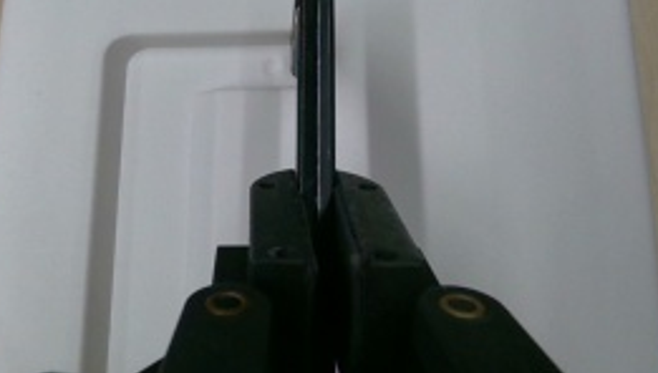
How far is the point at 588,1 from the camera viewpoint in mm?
161

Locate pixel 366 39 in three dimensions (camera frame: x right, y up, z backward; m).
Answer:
(0.010, 0.043, -0.161)

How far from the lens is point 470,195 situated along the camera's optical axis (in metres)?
0.145

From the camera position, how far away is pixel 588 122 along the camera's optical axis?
0.150 meters

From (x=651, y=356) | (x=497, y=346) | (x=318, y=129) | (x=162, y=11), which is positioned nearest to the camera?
(x=497, y=346)

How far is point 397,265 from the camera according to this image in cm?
7.7

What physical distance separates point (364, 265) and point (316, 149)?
0.105 feet

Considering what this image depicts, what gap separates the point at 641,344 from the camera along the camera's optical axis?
13.2 centimetres

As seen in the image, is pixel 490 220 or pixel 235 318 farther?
pixel 490 220

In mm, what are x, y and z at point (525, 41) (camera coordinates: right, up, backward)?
(53, 40, -158)

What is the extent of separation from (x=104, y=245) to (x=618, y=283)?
13.0cm

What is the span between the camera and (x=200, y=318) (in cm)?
6.7

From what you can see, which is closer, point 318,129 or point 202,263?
point 318,129

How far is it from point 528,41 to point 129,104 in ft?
0.378

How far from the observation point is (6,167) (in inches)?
5.90

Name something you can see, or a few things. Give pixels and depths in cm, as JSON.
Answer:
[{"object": "handle", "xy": [316, 61], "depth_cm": 10.6}, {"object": "white lid", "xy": [482, 124], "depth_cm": 15.1}]

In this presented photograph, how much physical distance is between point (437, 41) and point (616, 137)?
0.170 feet

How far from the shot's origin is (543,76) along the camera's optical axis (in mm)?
155
